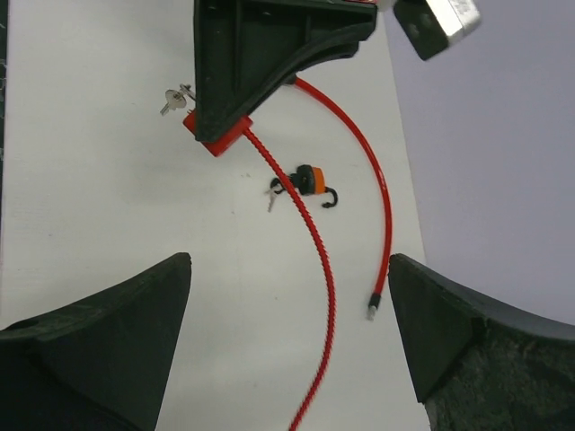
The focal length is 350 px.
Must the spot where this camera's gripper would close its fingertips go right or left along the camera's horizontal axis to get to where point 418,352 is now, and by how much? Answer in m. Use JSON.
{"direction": "right", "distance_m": 0.043}

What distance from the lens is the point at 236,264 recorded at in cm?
44.7

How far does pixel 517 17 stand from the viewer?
24.38 inches

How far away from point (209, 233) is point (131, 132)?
146 millimetres

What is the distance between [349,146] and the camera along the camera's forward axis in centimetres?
64.8

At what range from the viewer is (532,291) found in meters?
0.599

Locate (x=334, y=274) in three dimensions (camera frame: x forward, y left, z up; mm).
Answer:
(556, -69, -86)

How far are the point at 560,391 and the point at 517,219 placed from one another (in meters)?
0.666

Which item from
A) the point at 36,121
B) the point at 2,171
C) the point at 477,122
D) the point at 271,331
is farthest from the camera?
the point at 477,122

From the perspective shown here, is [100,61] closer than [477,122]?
Yes

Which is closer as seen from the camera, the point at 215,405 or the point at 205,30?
the point at 205,30

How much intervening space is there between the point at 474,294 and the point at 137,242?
0.351 meters

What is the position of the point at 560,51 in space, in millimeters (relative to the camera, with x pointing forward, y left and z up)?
(572, -442, 276)

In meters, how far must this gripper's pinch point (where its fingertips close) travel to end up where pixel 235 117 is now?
0.106

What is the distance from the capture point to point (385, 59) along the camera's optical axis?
0.807 m

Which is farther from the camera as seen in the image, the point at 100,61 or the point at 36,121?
the point at 100,61

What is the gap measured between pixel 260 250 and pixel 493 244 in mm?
454

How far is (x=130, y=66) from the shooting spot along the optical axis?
1.343 feet

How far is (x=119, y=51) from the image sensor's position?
0.404 m

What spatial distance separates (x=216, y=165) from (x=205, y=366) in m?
0.244

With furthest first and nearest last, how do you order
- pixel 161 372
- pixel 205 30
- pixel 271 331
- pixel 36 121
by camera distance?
1. pixel 271 331
2. pixel 36 121
3. pixel 205 30
4. pixel 161 372

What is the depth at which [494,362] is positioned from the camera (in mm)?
73

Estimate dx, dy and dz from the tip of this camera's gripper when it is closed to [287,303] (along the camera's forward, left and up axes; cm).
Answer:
(33.7, 0.3, -9.7)

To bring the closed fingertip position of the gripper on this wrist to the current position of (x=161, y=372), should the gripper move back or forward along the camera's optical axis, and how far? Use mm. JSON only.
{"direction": "back", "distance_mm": 31}

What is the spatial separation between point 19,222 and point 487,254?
708mm

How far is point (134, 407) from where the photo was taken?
0.098 metres

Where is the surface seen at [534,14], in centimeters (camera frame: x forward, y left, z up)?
(60.1, -42.0, 35.4)
